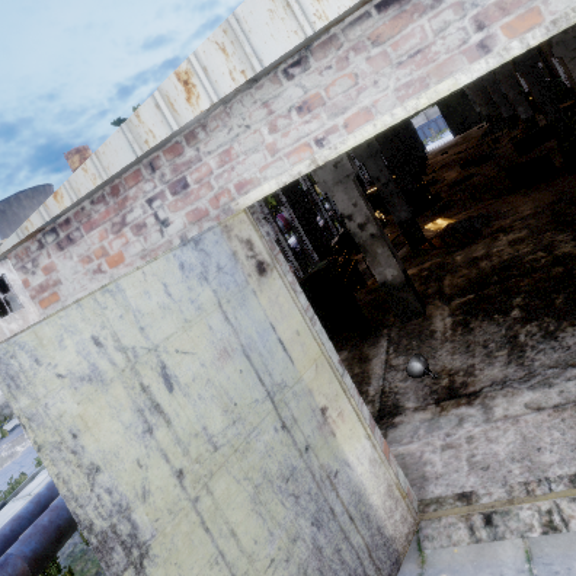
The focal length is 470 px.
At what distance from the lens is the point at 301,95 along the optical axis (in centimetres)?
430

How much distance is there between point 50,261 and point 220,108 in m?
3.16

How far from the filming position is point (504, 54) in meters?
3.79

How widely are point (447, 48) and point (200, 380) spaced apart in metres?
3.47

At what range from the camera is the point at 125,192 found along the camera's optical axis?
518cm

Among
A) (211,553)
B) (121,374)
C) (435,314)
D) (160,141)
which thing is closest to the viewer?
(121,374)

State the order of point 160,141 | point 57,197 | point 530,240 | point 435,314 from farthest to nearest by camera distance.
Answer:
point 530,240 → point 435,314 → point 57,197 → point 160,141

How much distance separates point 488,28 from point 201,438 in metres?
4.04

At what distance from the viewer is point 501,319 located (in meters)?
8.79

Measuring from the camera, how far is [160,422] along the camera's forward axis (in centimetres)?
362

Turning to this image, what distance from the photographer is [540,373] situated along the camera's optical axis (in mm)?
6921

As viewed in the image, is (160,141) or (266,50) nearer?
(266,50)

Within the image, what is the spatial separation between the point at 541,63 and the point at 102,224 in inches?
1246

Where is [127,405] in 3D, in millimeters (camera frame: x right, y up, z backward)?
(-1202, -848, -3459)

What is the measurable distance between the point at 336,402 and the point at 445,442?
7.34 feet

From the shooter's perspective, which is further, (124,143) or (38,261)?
(38,261)

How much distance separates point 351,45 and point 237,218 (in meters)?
1.94

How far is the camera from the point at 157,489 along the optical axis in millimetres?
3503

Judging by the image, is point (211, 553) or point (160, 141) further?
point (160, 141)

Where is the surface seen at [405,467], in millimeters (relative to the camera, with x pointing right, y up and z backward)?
(1430, -2220, -6483)

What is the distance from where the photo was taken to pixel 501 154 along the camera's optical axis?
24306 millimetres

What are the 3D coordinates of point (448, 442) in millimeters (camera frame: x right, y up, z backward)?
(1988, -1908, -6520)

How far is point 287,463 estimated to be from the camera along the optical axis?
4.42m
